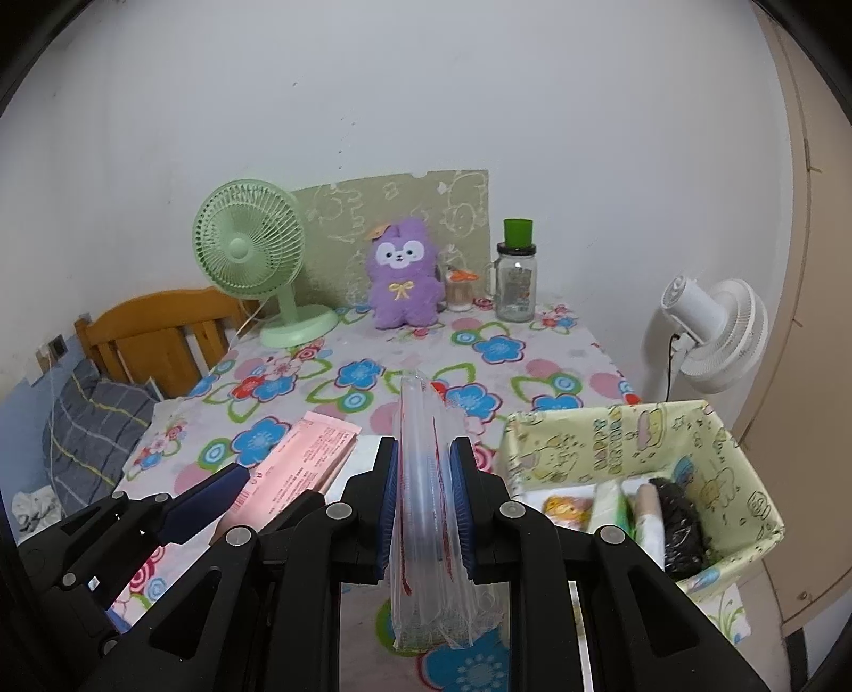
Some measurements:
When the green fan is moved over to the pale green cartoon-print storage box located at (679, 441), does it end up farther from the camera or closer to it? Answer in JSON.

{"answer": "closer"}

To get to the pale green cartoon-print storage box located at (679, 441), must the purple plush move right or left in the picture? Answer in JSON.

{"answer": "right"}

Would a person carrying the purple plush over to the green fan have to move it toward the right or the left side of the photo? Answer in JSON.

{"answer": "left"}

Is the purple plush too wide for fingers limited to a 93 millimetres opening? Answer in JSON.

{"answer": true}

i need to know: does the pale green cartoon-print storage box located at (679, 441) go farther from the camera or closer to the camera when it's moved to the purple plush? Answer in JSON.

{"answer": "farther"}

